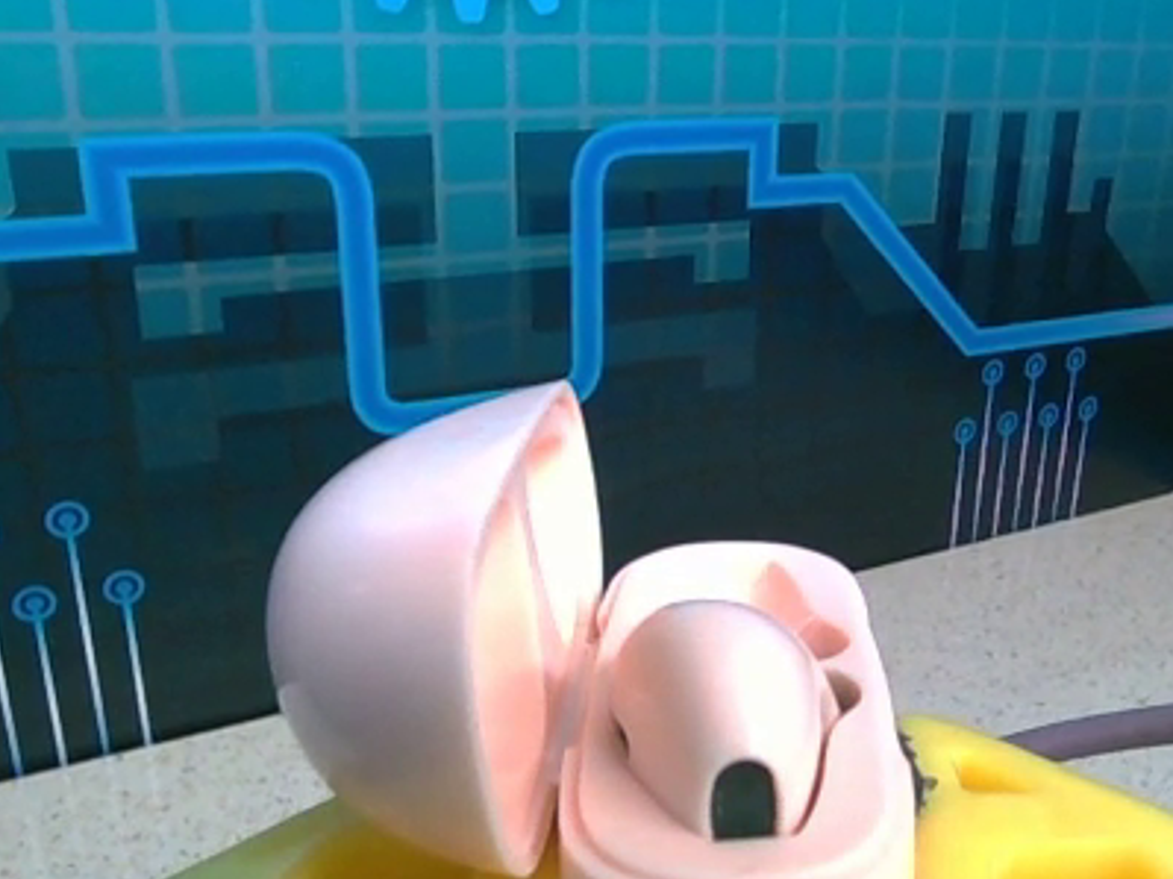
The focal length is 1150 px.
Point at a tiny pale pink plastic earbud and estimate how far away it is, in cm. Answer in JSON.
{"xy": [721, 704], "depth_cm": 6.1}
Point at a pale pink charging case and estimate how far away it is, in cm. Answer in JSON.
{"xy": [448, 630], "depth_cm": 5.5}
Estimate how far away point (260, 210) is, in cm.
51.6
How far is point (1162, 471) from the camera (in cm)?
87.3
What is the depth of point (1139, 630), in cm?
69.7
